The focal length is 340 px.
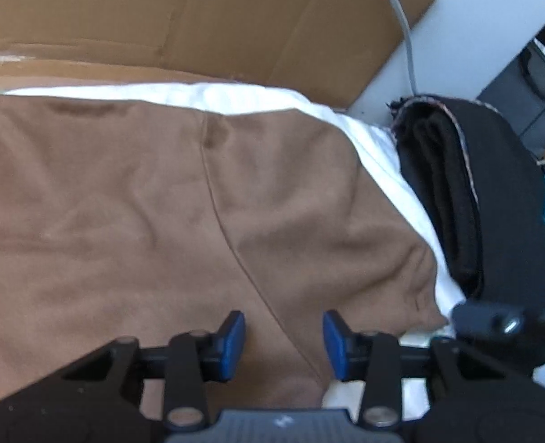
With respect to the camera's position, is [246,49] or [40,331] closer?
[40,331]

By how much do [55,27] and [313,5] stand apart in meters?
0.264

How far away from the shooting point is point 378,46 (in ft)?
1.098

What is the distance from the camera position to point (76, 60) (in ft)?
0.920

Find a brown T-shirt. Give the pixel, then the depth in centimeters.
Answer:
(143,210), 19.7 centimeters

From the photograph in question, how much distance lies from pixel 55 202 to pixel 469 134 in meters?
0.313

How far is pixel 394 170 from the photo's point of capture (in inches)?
13.23

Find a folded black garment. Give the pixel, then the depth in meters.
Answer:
[481,210], 0.231 meters

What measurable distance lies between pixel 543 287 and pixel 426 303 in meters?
0.136

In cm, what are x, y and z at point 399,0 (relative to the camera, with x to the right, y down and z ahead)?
(12.7, -22.9, 27.8)

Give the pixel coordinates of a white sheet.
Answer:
[382,174]

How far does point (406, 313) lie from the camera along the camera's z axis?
0.227 m

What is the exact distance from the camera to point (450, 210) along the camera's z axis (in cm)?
25.9

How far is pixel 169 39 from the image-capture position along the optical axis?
0.298 m

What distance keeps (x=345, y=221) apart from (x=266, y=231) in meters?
0.069

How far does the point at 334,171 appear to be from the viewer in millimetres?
285

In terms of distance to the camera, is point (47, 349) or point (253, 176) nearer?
point (47, 349)

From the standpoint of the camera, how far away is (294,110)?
294 mm

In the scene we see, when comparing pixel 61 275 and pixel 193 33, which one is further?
pixel 193 33

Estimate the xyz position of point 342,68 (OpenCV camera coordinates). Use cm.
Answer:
(7.9, -17.6, 35.9)
